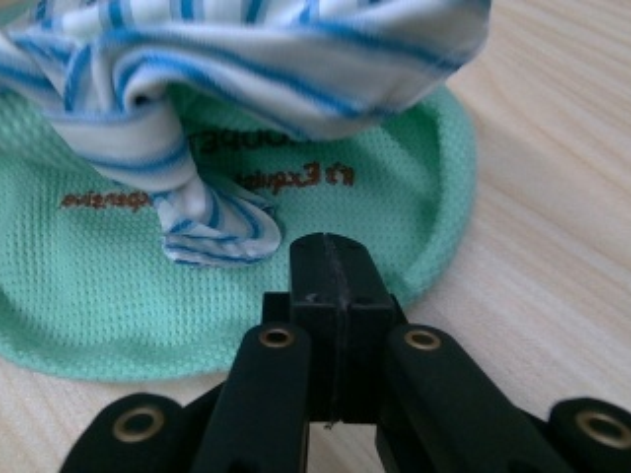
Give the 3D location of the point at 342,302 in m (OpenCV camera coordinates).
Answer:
(0.004, 0.011, 0.073)

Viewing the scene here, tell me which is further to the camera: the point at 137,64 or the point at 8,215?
the point at 8,215

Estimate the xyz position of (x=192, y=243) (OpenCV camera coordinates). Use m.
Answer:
(-0.029, 0.002, 0.099)

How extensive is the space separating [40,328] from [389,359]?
0.10 m

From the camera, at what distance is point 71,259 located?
0.349ft

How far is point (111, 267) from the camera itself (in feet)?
0.34

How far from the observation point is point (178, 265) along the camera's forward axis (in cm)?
10.3

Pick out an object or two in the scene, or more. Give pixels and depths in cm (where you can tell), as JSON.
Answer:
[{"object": "round mint-green mesh cloth", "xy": [91, 286]}, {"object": "striped cloth", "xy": [210, 223], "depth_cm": 9.5}]

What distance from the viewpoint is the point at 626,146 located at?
0.14 metres

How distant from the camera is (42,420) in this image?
0.11 metres

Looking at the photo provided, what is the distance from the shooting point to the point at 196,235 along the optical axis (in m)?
0.10

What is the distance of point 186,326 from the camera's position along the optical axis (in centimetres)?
9.9

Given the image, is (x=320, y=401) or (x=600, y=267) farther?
(x=600, y=267)

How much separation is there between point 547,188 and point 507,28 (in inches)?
2.60

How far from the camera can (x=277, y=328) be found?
0.07m

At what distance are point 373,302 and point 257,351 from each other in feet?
0.07

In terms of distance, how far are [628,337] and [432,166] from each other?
0.225 ft

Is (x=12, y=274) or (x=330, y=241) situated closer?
(x=330, y=241)
